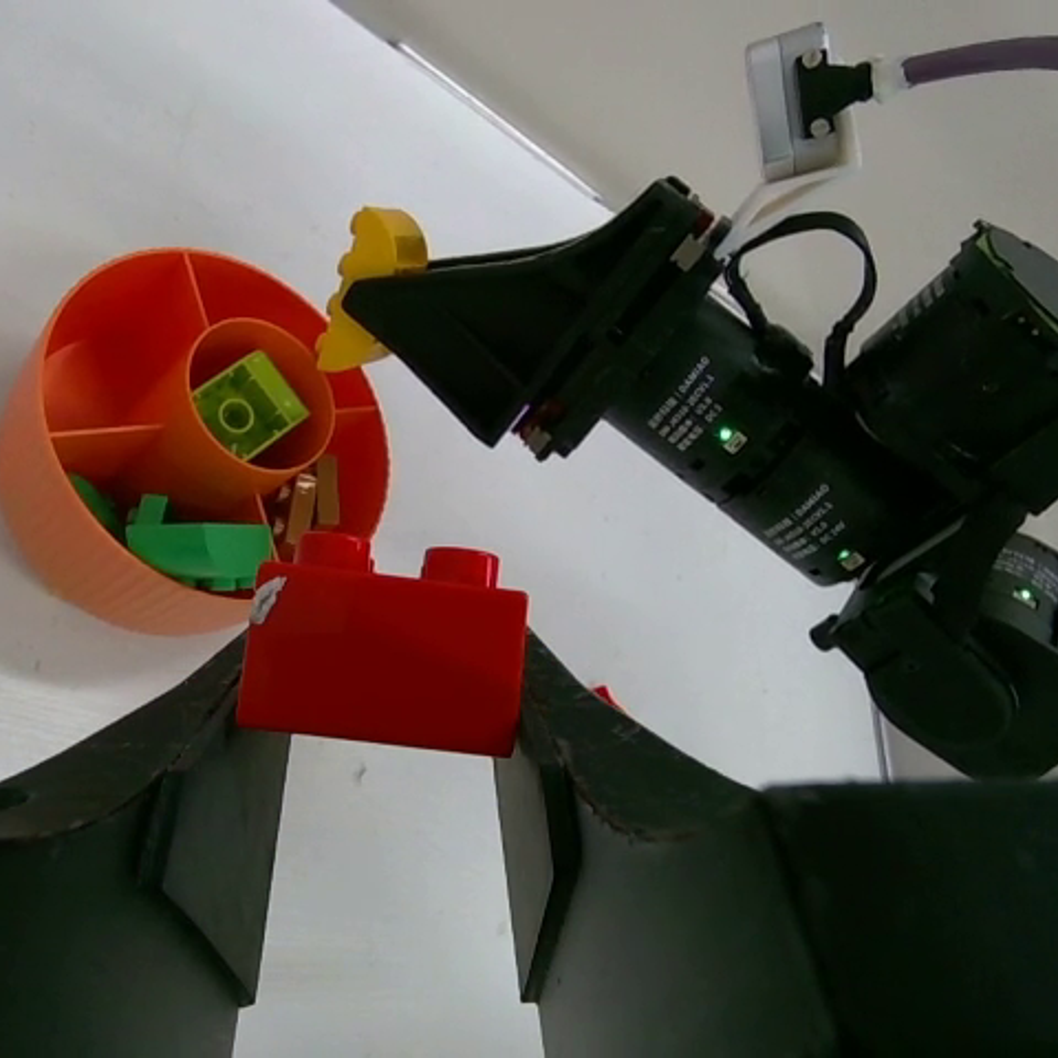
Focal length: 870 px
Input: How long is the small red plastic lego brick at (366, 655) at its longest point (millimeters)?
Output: 33 millimeters
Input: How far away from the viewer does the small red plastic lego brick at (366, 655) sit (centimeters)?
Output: 10.4 centimeters
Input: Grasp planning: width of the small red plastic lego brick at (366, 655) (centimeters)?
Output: 2.0 centimeters
